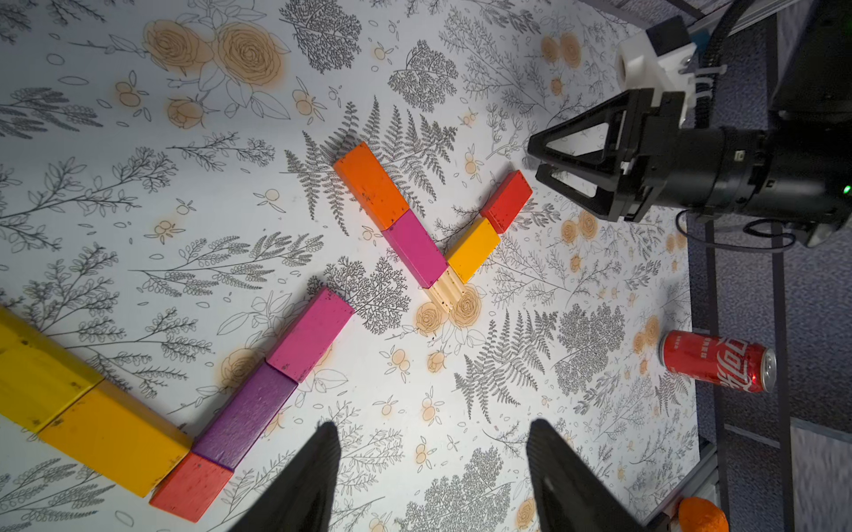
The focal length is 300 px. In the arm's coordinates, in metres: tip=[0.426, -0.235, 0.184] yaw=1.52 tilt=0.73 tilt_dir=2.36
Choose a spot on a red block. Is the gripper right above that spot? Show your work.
Red block: at (507, 200)
Spot straight below the gripper: (329, 348)
Error right in the image ≈ 0.173 m
Error up in the image ≈ 0.123 m
Image right, in the arm's axes = (cos(yaw), sin(yaw)) = (cos(1.52), sin(1.52)) = (0.051, 0.999)
Image up, in the arm's axes = (-sin(yaw), cos(yaw)) = (-0.999, 0.051)
Move = error right · image right + error up · image up = 0.173 · (0.051, 0.999) + 0.123 · (-0.999, 0.051) = (-0.114, 0.179) m
New position = tip + move = (0.426, -0.235) + (-0.114, 0.179) = (0.312, -0.056) m
Length of the move = √((-0.114)² + 0.179²) = 0.212 m
Lined up (within 0.02 m)? 0.212 ≥ 0.02, so no
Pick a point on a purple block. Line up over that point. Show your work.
Purple block: at (235, 429)
Spot straight below the gripper: (329, 348)
Error right in the image ≈ -0.057 m
Error up in the image ≈ -0.042 m
Image right, in the arm's axes = (cos(yaw), sin(yaw)) = (cos(1.52), sin(1.52)) = (0.051, 0.999)
Image up, in the arm's axes = (-sin(yaw), cos(yaw)) = (-0.999, 0.051)
Move = error right · image right + error up · image up = -0.057 · (0.051, 0.999) + (-0.042) · (-0.999, 0.051) = (0.039, -0.059) m
New position = tip + move = (0.426, -0.235) + (0.039, -0.059) = (0.465, -0.294) m
Length of the move = √(0.039² + (-0.059)²) = 0.071 m
Lined up before moving (within 0.02 m)? 0.071 ≥ 0.02, so no
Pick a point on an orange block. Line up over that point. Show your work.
Orange block: at (359, 169)
Spot straight below the gripper: (329, 348)
Error right in the image ≈ 0.020 m
Error up in the image ≈ 0.127 m
Image right, in the arm's axes = (cos(yaw), sin(yaw)) = (cos(1.52), sin(1.52)) = (0.051, 0.999)
Image up, in the arm's axes = (-sin(yaw), cos(yaw)) = (-0.999, 0.051)
Move = error right · image right + error up · image up = 0.020 · (0.051, 0.999) + 0.127 · (-0.999, 0.051) = (-0.126, 0.026) m
New position = tip + move = (0.426, -0.235) + (-0.126, 0.026) = (0.300, -0.209) m
Length of the move = √((-0.126)² + 0.026²) = 0.129 m
Lined up before moving (within 0.02 m)? 0.129 ≥ 0.02, so no
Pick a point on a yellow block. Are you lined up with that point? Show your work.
Yellow block: at (111, 433)
Spot straight below the gripper: (329, 348)
Error right in the image ≈ -0.115 m
Error up in the image ≈ -0.031 m
Image right, in the arm's axes = (cos(yaw), sin(yaw)) = (cos(1.52), sin(1.52)) = (0.051, 0.999)
Image up, in the arm's axes = (-sin(yaw), cos(yaw)) = (-0.999, 0.051)
Move = error right · image right + error up · image up = -0.115 · (0.051, 0.999) + (-0.031) · (-0.999, 0.051) = (0.025, -0.116) m
New position = tip + move = (0.426, -0.235) + (0.025, -0.116) = (0.451, -0.351) m
Length of the move = √(0.025² + (-0.116)²) = 0.119 m
Lined up (within 0.02 m)? 0.119 ≥ 0.02, so no
